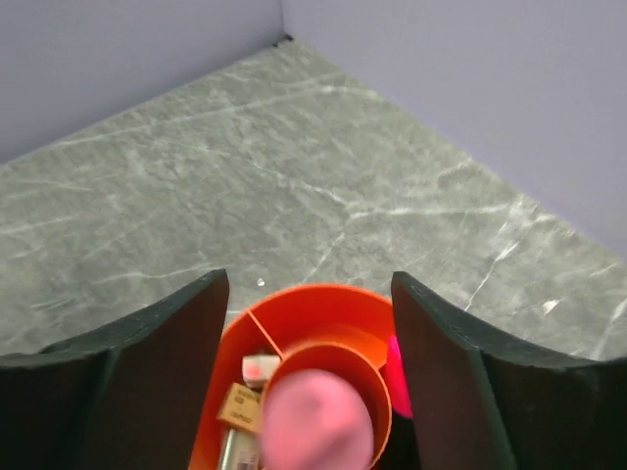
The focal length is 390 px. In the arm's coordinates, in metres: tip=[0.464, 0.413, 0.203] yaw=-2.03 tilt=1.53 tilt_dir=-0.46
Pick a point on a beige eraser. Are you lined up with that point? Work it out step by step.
Beige eraser: pixel (258, 367)
Spot straight below the gripper: (315, 338)
Offset right in the picture: about -0.032 m
Offset up in the picture: about -0.008 m
Picture right, in the arm's axes = (cos(yaw), sin(yaw)) = (cos(-2.03), sin(-2.03)) = (-0.443, -0.896)
Picture up, in the arm's axes = (-sin(yaw), cos(yaw)) = (0.896, -0.443)
Move = offset right * picture right + offset up * picture up = -0.032 * (-0.443, -0.896) + (-0.008) * (0.896, -0.443) = (0.007, 0.032) m
Target = tip + move = (0.464, 0.413) + (0.007, 0.032) = (0.471, 0.445) m
Length of the move = sqrt(0.007^2 + 0.032^2) = 0.033 m
Lined up (within 0.02 m)? 0.033 >= 0.02, so no
